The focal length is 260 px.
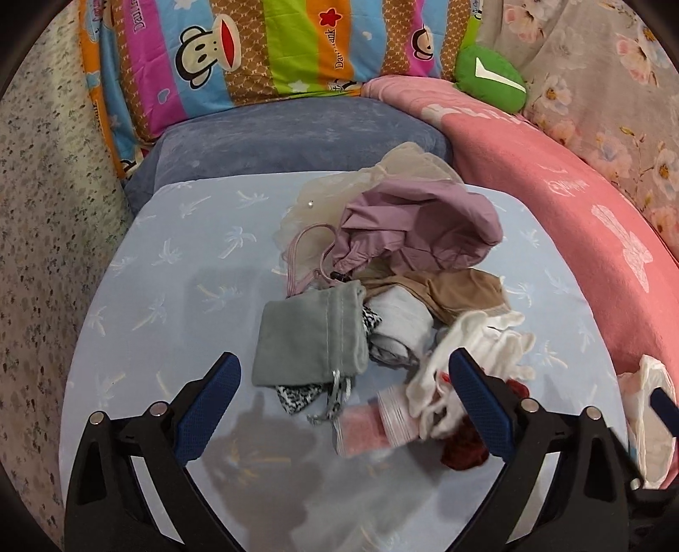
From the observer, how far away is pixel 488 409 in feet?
0.238

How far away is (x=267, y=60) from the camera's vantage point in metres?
0.518

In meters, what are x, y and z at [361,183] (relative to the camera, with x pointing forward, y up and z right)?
(0.183, 0.069, 0.012)

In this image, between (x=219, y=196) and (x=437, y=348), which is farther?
(x=219, y=196)

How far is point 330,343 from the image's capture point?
16.4 cm

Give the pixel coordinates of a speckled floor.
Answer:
(42,233)

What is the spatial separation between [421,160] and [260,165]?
339mm

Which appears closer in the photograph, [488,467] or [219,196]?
[488,467]

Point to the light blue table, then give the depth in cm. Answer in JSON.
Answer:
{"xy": [170, 306], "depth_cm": 21.7}

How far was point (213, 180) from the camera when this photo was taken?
1.166ft

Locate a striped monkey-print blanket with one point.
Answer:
[263,55]

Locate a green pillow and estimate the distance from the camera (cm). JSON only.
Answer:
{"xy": [488, 76], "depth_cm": 71.8}

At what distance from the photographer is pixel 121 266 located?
241 mm

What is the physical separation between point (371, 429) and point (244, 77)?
81.6 cm

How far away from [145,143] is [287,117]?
444 mm

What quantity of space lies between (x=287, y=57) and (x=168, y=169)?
47.3 centimetres

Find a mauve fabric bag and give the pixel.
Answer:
[420, 225]

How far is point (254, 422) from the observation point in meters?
0.164

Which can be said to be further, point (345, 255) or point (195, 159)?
point (195, 159)

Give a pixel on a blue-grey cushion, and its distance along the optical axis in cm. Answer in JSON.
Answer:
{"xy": [288, 136], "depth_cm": 47.4}

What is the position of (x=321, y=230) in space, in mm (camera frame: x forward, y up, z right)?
(207, 38, -19)

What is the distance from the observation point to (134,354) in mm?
180

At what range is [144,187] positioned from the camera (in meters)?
0.531
